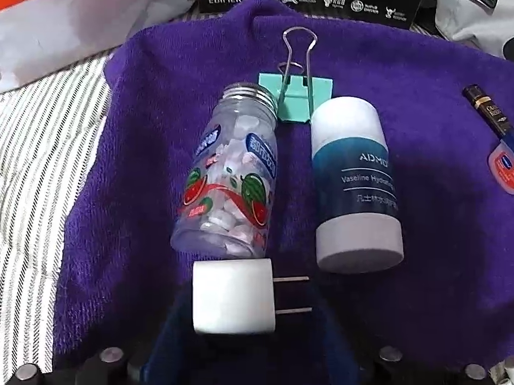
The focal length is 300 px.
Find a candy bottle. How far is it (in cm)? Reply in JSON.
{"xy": [228, 177], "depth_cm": 10.7}
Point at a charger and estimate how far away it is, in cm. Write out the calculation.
Location: (232, 303)
Edges: (192, 298), (274, 295)
Apparent span = sqrt((274 - 192)^2 + (298 - 295)^2) = 82 px
Real span: about 2.8 cm
Depth = focal length * real span / apparent span = 300 * 2.8 / 82 = 10.2 cm
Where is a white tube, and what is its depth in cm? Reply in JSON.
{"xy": [354, 182], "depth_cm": 11.0}
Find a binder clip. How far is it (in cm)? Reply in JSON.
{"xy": [295, 94], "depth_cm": 15.6}
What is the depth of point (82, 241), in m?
0.10
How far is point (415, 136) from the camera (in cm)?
16.5
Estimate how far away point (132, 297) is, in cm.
10.2
